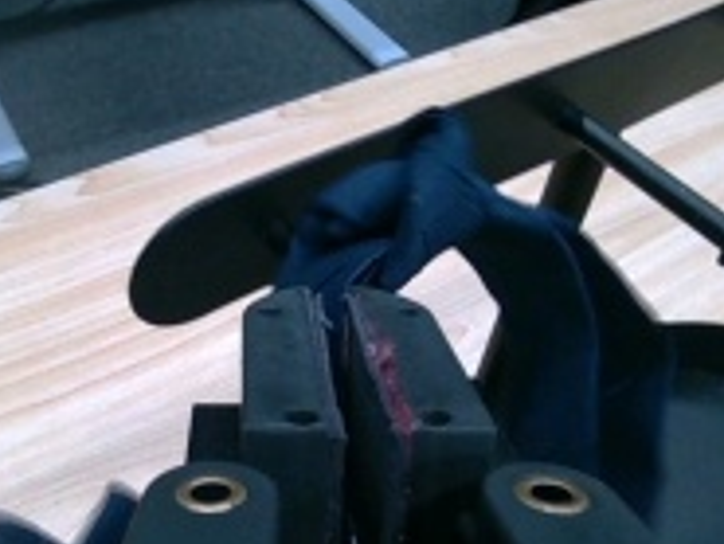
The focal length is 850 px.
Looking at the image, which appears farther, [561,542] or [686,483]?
[686,483]

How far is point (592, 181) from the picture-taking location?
0.683 ft

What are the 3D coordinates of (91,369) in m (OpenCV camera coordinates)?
(-0.111, 0.040, 0.337)

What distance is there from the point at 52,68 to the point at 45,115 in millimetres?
145

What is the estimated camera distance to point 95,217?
1.304ft

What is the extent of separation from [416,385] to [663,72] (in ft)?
0.405

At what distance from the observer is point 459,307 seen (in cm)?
38.1

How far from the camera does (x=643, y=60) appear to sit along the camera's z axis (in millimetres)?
173

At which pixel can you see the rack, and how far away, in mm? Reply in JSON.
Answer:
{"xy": [667, 60], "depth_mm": 180}

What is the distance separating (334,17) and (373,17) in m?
0.096

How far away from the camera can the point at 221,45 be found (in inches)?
64.67

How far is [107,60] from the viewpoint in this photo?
1.575 m

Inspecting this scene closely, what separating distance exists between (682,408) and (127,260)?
242mm

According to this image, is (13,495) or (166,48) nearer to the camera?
(13,495)

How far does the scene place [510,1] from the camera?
1.858 metres

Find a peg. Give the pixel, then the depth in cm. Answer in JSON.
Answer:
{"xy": [659, 178], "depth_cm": 15.5}

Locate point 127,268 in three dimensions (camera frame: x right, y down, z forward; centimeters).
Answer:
(-10.7, -0.2, 37.7)

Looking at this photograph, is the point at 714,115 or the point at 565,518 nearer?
the point at 565,518

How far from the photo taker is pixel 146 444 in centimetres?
31.6
